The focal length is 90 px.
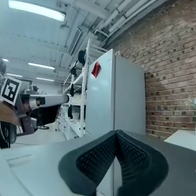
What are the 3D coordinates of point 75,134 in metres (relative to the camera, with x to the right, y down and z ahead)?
(-0.509, 0.807, 1.959)

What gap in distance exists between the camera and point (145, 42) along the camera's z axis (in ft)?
3.497

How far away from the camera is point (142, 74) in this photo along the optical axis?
1007mm

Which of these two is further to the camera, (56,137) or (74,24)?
(56,137)

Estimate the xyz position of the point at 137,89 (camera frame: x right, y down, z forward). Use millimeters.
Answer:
(441, -89, 930)

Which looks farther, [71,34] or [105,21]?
[71,34]

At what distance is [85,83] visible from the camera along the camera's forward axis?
120.8cm

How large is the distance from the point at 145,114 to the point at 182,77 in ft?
1.938

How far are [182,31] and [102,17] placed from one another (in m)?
1.491

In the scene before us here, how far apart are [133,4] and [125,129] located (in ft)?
6.566

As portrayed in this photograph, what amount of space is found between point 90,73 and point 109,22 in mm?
1121

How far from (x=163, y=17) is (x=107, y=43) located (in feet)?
4.829

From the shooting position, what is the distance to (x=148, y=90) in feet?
3.374

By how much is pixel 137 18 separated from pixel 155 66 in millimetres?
1087

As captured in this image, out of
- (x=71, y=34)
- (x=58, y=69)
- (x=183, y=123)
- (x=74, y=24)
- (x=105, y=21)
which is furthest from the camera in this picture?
(x=58, y=69)

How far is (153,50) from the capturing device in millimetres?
948

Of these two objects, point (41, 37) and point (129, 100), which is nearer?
point (129, 100)

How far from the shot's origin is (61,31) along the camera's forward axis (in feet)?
6.818

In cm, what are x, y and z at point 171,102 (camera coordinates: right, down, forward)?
(75.9, 6.8, 75.3)

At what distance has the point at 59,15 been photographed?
124.1 centimetres

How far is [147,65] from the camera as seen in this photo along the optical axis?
1.041 metres

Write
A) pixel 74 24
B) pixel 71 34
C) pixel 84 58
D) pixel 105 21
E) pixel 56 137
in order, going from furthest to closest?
pixel 56 137 > pixel 71 34 > pixel 74 24 > pixel 105 21 > pixel 84 58

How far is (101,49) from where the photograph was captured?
1.365m
